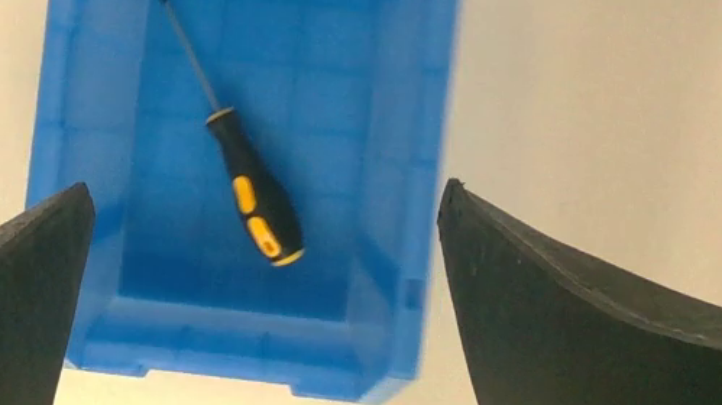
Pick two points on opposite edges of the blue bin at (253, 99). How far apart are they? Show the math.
True size: about 15.3 cm
Opposite edges: (40, 76), (441, 120)
Size in the image = sqrt((441 - 40)^2 + (120 - 76)^2) = 403 px
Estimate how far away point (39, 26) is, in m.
0.334
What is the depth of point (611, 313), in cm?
7.7
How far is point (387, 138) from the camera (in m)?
0.289
